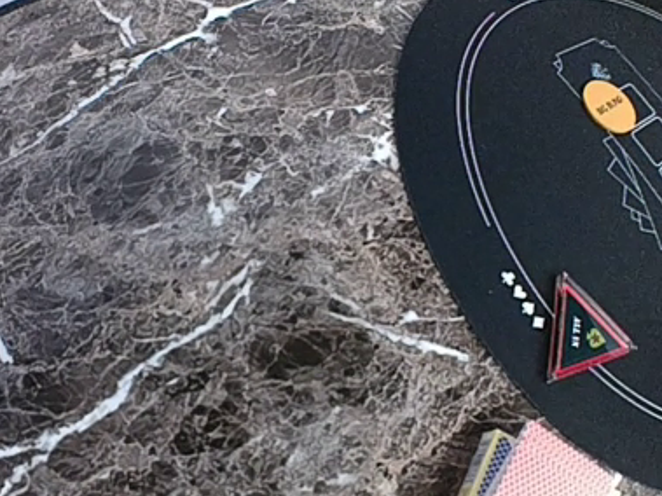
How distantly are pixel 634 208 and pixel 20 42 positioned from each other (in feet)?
1.52

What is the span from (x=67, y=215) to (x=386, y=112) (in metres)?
0.22

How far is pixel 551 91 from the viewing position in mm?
433

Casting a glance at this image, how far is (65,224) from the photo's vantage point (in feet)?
1.09

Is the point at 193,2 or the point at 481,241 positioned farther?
the point at 193,2

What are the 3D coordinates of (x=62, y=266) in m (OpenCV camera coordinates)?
(-0.154, 0.009, 0.321)

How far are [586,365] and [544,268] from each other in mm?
67

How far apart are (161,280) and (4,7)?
0.898 ft

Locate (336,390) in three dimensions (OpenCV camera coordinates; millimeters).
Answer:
(3, 77, 318)

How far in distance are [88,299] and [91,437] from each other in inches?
3.08

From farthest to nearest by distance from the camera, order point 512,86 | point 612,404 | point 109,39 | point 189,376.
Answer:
point 512,86
point 109,39
point 612,404
point 189,376

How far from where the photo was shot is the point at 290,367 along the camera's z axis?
31.9 centimetres

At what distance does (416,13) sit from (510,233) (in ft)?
0.63

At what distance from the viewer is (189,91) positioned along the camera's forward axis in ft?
1.25

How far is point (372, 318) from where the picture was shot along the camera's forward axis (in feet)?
1.11

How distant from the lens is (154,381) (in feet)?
1.00

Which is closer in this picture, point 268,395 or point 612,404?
point 268,395

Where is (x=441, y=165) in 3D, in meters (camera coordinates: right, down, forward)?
(0.072, -0.054, 0.387)

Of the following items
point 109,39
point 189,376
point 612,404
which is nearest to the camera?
point 189,376

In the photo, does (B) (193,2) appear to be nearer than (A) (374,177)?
No

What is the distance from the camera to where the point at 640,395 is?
34.4cm

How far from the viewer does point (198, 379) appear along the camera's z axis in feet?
1.01

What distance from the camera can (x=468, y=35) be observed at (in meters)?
0.44
